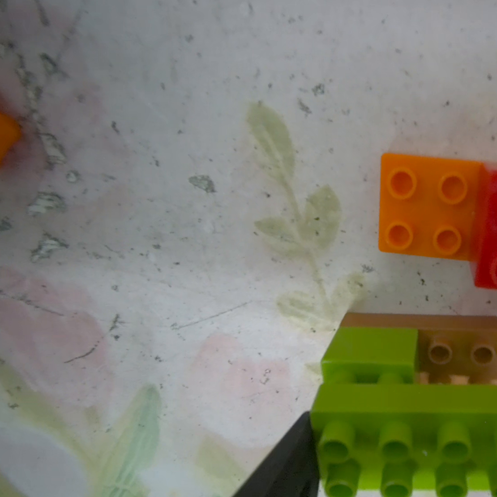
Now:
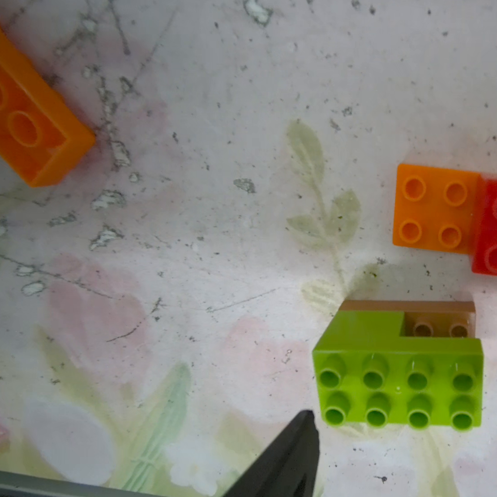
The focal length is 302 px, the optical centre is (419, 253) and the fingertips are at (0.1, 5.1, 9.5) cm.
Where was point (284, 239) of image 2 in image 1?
[252, 245]
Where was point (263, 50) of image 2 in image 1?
[211, 14]
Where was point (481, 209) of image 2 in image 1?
[485, 207]
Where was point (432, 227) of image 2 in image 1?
[426, 230]
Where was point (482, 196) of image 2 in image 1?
[485, 192]
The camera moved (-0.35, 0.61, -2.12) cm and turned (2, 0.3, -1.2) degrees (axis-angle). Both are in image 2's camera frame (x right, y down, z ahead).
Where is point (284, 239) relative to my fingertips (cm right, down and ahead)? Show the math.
Match in image 1: (252, 245)
Lens distortion: small
With the camera's turn undone = (252, 245) rotated by (-2, -0.3, 1.2) degrees = (250, 252)
Disparity in x = 250 - 284 = -34 px
Pixels from centre = 250 - 419 = -169 px
Depth = (focal length * move right - pixels from centre * move ahead) / disparity = (302 * (-0.35) - (-169) * (-2.12)) / (-34) = (-105.7 - 358.28) / (-34) = -463.98 / (-34) = 13.6 cm
Right of the camera = (x - centre x) * depth / focal length = (284 - 419) * 13.6 / 302 = -6.1 cm
Down from the camera = (y - centre y) * depth / focal length = (239 - 253) * 13.6 / 302 = -0.6 cm
From the fingertips = (right, down, depth) - fingertips = (-6.1, -0.6, 13.6) - (0.1, 5.1, 9.5) = (-6.2, -5.7, 4.1) cm
Between the fingers? no
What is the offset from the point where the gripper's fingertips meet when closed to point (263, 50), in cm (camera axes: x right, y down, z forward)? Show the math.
Match in image 1: (211, 14)
Lens distortion: small
With the camera's turn undone = (211, 14) rotated by (-2, -0.3, 1.2) degrees = (219, 26)
Disparity in x = 219 - 263 = -44 px
Pixels from centre = 219 - 419 = -200 px
Depth = (focal length * move right - pixels from centre * move ahead) / disparity = (302 * (-0.35) - (-200) * (-2.12)) / (-44) = (-105.7 - 424) / (-44) = -529.7 / (-44) = 12.0 cm
Right of the camera: about -6.2 cm
Down from the camera: about -7.6 cm
From the fingertips = (right, down, depth) - fingertips = (-6.2, -7.6, 12.0) - (0.1, 5.1, 9.5) = (-6.3, -12.7, 2.5) cm
Between the fingers? no
